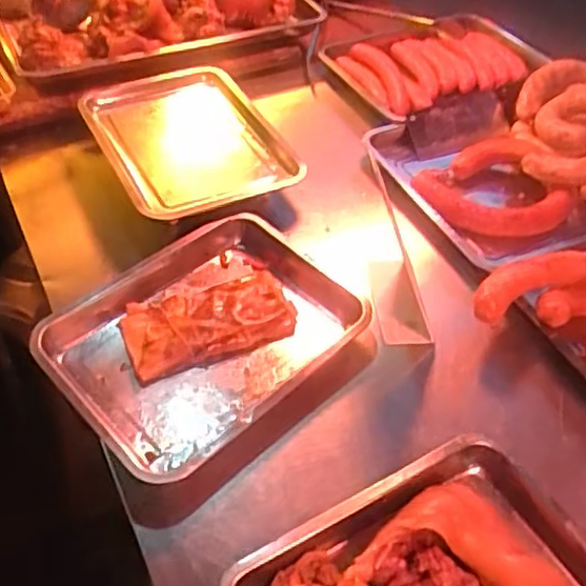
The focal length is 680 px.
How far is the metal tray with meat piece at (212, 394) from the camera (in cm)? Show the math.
Opposite edges: (86, 423), (295, 251)
Real span ≈ 32.9 cm
Span in the image = √((295 − 86)² + (423 − 251)²) = 271 px
Distance from the camera = focal length × real span / span in the image = 680 × 32.9 / 271 = 82.6 cm
